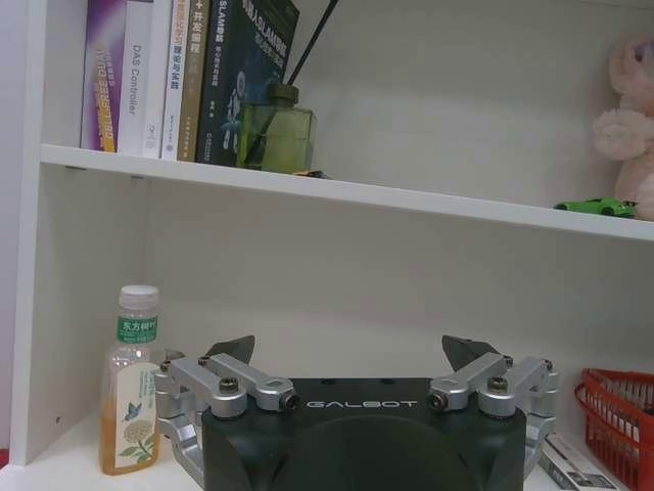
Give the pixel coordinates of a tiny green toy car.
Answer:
(598,207)

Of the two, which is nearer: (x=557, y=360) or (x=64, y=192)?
(x=64, y=192)

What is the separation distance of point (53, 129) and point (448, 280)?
1.835 feet

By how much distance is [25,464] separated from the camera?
0.434 m

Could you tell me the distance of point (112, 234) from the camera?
551 millimetres

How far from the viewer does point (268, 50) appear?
1.791ft

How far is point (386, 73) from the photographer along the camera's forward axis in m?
0.615

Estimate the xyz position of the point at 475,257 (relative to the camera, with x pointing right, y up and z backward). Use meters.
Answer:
(0.235, -0.010, -0.643)

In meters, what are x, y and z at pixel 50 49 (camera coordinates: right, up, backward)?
(-0.275, 0.199, -0.395)

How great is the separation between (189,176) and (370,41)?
1.249 ft

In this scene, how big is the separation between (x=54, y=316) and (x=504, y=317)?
0.629 meters

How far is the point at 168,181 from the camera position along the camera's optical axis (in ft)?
2.097

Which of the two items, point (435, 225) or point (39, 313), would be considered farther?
point (435, 225)

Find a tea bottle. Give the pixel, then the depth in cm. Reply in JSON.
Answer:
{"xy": [131, 383], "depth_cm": 42.9}

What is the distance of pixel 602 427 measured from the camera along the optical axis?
0.579 m

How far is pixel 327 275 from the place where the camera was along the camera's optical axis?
651 mm

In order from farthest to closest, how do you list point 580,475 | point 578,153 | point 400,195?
point 578,153 > point 580,475 > point 400,195

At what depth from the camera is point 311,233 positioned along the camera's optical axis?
2.118ft

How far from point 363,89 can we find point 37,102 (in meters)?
0.421
